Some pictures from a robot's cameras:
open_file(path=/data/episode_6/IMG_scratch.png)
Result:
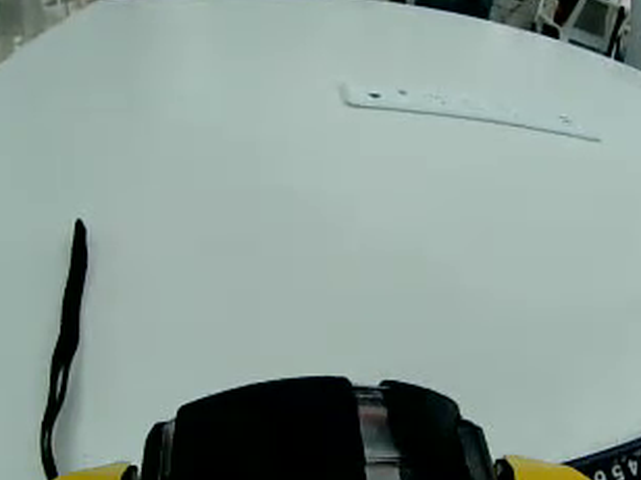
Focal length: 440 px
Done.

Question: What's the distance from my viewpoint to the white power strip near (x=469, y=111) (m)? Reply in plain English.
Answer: The camera sees the white power strip near (x=469, y=111) at a depth of 0.410 m.

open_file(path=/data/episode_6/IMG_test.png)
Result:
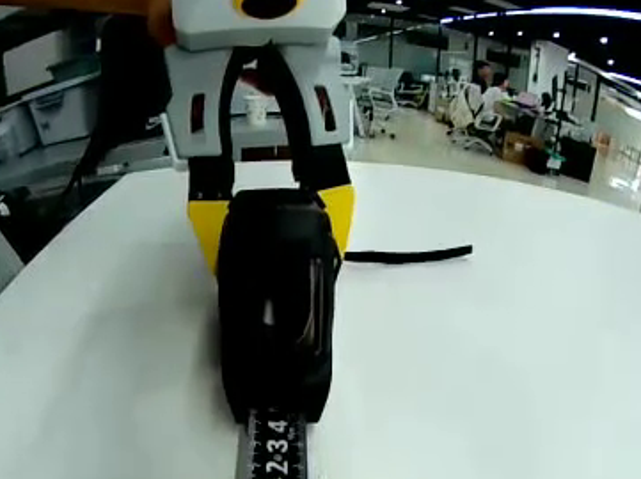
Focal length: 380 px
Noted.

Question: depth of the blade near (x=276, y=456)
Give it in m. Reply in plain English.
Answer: In camera coordinates, the blade near (x=276, y=456) has a depth of 0.117 m.

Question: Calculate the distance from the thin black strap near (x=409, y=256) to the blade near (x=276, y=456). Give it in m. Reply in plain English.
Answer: The distance of the thin black strap near (x=409, y=256) from the blade near (x=276, y=456) is about 0.198 m.

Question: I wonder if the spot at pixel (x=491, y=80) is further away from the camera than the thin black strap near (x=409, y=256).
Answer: yes

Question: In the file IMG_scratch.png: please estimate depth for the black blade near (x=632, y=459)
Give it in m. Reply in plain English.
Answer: The camera is separated from the black blade near (x=632, y=459) by 0.136 m.

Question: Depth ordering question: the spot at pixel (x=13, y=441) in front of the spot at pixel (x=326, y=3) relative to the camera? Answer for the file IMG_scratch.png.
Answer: yes

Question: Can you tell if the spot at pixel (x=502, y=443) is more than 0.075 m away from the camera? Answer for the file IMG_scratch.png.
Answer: yes

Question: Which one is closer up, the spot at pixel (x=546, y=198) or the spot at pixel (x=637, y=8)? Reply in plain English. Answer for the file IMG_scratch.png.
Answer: Out of the spot at pixel (x=546, y=198) and the spot at pixel (x=637, y=8), closest to the camera is the spot at pixel (x=546, y=198).

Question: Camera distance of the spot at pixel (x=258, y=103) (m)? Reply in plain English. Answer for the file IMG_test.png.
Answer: From the lens, the spot at pixel (x=258, y=103) is about 1.053 m away.

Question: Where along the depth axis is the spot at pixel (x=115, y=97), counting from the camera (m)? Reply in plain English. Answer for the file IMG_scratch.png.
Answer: From the look of it, the spot at pixel (x=115, y=97) is 0.358 m from the camera.

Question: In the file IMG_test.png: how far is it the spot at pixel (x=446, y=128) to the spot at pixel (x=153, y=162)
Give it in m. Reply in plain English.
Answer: The estimated distance from the spot at pixel (x=153, y=162) to the spot at pixel (x=446, y=128) is 4.902 m.

